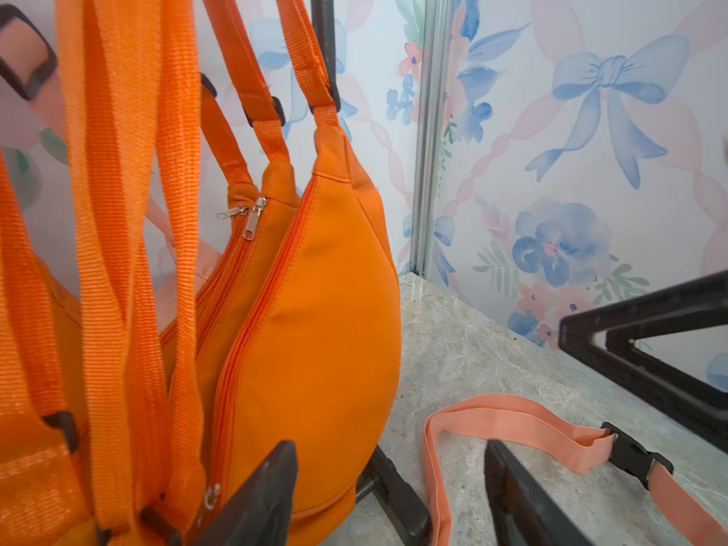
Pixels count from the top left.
**If you stood in front of the camera looking at it, would the black plastic buckle located at x=632, y=459 be on your right?
A) yes B) no**
B

**With only leftward moves allowed in the camera's view, which of the orange strap located at x=247, y=78 or the black plastic buckle located at x=632, y=459 should be moved to close the gap between them?
A) the black plastic buckle B) the orange strap**
A

**Discarding the one that sits higher in the picture, which of the black plastic buckle located at x=632, y=459 or the orange strap located at x=247, y=78 is kept?
A) the orange strap B) the black plastic buckle**
B

**If you kept only the pixel columns with index below width / 2, would the orange strap located at x=247, y=78 still be visible?
A) yes B) no**
A

